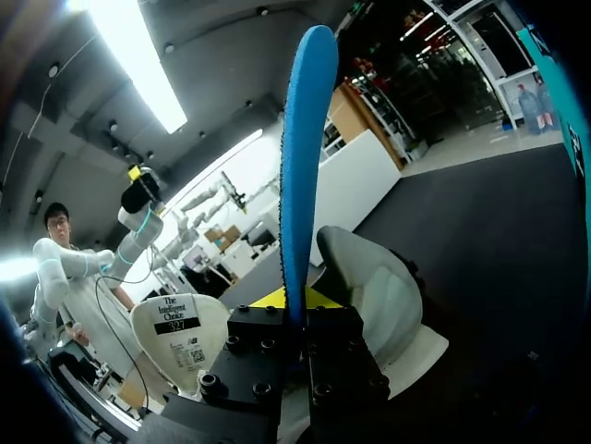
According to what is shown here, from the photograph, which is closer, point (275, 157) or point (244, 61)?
point (244, 61)

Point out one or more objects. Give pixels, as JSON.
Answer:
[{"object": "shoe", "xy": [378, 296]}]

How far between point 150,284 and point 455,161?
21.151 feet

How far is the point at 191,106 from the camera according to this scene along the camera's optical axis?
9.727ft

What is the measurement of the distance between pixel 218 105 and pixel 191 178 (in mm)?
1868

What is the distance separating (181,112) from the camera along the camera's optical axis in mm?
1810

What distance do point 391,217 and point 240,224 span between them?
427.7cm

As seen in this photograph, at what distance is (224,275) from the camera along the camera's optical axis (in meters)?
4.233

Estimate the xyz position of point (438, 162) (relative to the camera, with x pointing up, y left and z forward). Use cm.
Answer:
(75.1, -190.7, 206.5)

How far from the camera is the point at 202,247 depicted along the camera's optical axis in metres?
4.201

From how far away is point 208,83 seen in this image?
270.0 centimetres

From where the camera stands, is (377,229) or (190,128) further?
(190,128)

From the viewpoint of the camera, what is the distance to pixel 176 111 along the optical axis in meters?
1.725

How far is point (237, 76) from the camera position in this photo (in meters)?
3.076

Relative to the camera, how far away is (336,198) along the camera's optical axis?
376 millimetres

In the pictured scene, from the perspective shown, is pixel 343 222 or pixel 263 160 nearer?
pixel 343 222

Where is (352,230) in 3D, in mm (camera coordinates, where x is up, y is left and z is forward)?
(-26, -112, 388)

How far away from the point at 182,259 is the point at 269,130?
387.9 cm
